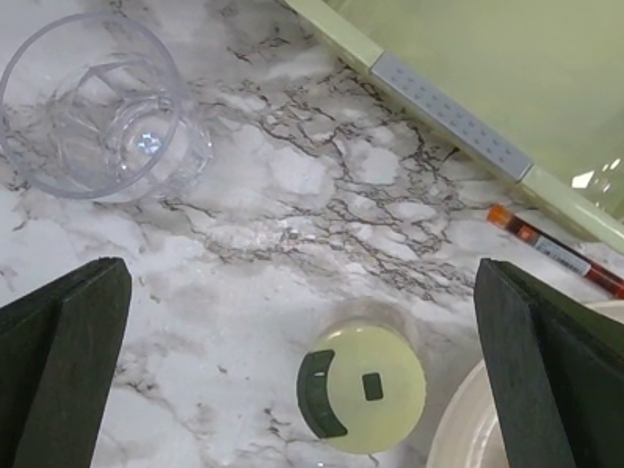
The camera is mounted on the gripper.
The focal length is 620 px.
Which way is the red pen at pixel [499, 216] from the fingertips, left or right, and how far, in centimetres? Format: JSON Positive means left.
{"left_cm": -9.9}
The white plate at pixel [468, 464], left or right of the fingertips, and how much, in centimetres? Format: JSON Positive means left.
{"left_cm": -7.7}
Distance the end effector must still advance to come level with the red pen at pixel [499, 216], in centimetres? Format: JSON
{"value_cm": 12.2}
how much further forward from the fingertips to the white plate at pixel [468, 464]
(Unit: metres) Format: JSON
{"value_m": 0.013}
